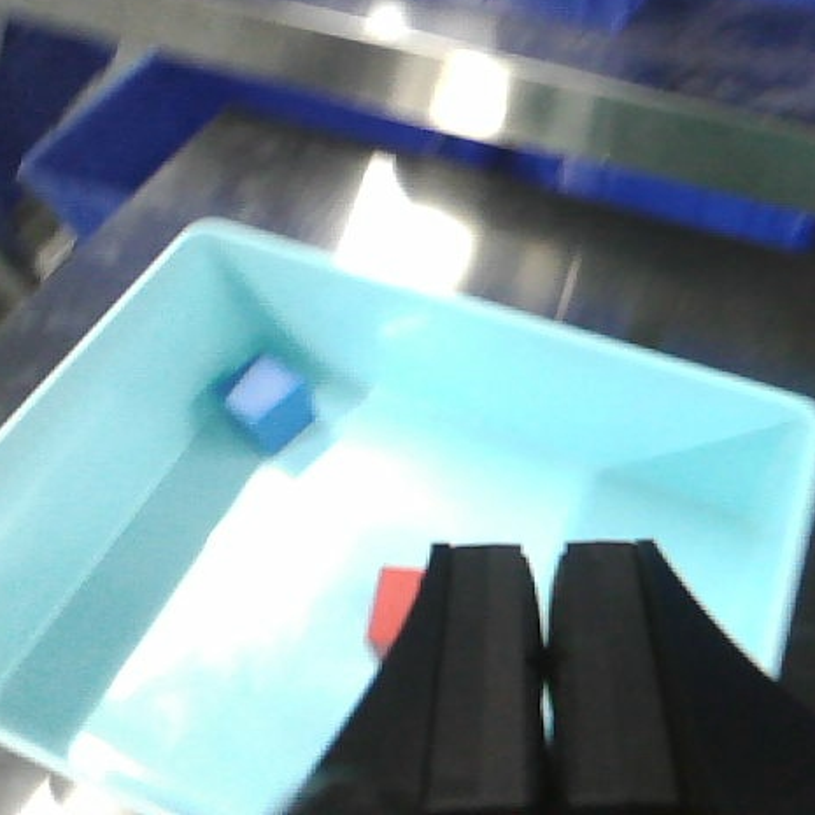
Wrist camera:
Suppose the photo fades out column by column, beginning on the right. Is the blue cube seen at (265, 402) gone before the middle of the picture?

no

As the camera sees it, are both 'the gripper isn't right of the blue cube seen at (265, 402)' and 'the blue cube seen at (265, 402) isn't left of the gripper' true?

no

